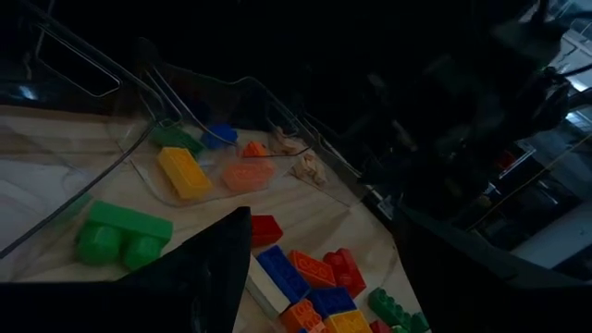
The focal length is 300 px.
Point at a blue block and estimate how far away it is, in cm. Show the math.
Position in the image: (290, 282)
Opposite edges: (265, 250), (303, 298)
Span in the image = √((303 - 265)² + (298 - 250)²) = 61 px
True span ≈ 6.7 cm
Depth = focal length × true span / span in the image = 300 × 6.7 / 61 = 33.0 cm
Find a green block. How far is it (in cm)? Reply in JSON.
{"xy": [117, 228], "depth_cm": 24.3}
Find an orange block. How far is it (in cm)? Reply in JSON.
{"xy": [313, 268], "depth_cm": 38.1}
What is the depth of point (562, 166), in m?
3.149
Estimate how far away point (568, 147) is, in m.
3.134
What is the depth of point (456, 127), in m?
0.298
